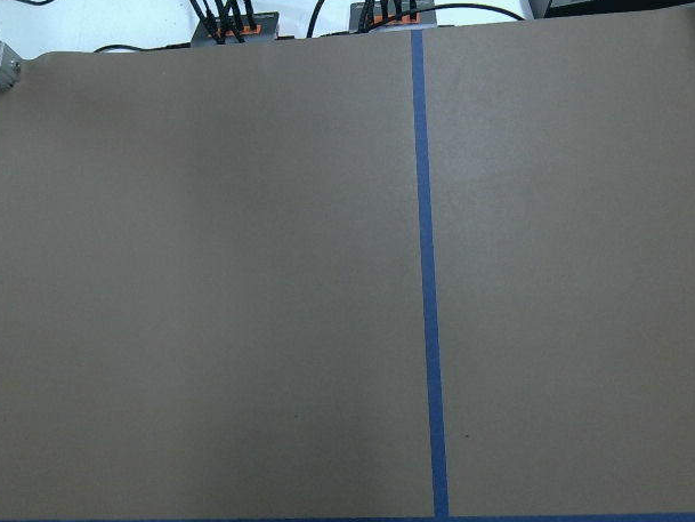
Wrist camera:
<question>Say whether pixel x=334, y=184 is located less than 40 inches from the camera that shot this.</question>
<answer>Yes</answer>
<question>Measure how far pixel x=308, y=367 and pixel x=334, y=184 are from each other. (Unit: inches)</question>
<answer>About 5.9 inches apart.</answer>
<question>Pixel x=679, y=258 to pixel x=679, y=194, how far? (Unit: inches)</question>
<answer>I'd say 2.1 inches.</answer>
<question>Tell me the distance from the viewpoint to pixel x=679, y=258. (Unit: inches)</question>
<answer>Approximately 15.6 inches.</answer>
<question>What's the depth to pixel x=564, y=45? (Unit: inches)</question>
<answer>About 17.8 inches from the camera.</answer>
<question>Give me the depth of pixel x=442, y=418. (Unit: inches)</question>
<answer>Close to 15.0 inches.</answer>
